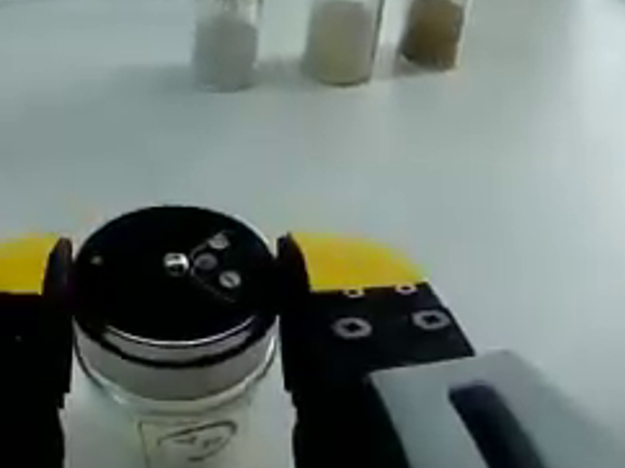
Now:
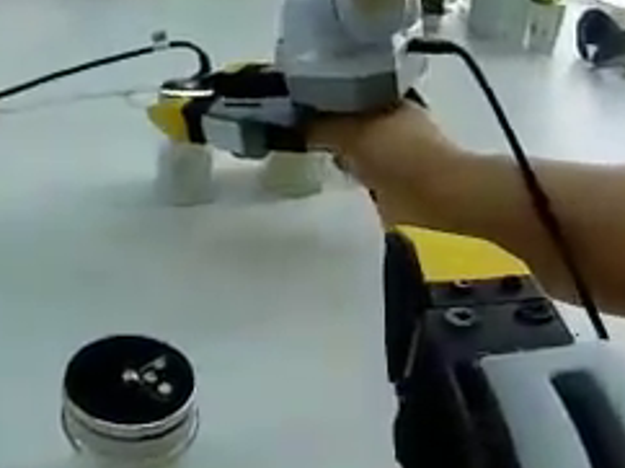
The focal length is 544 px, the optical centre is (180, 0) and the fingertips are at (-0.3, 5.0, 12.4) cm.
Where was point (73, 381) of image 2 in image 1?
[89, 276]
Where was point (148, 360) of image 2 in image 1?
[201, 239]
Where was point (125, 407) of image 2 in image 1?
[170, 312]
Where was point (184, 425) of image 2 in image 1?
[259, 341]
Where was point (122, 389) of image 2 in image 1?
[166, 282]
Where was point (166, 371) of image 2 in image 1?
[229, 253]
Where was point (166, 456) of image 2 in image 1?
[232, 392]
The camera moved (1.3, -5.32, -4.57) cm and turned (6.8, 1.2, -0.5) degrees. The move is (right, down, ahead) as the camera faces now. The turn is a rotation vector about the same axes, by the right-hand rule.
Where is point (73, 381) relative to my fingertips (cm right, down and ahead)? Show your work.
In image 1: (89, 276)
Lens distortion: too large to triangulate
Estimated depth ≈ 13.8 cm
Right of the camera ≈ -3.3 cm
Down from the camera ≈ 12.0 cm
Offset = (right, down, depth) − fingertips = (-3.3, 12.0, 13.8) − (-0.3, 5.0, 12.4) = (-3.0, 7.0, 1.4) cm
Between the fingers? no
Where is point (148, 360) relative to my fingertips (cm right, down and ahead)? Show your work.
In image 1: (201, 239)
Lens distortion: too large to triangulate
Estimated depth ≈ 15.1 cm
Right of the camera ≈ -1.0 cm
Down from the camera ≈ 11.9 cm
Offset = (right, down, depth) − fingertips = (-1.0, 11.9, 15.1) − (-0.3, 5.0, 12.4) = (-0.7, 6.9, 2.7) cm
Between the fingers? no
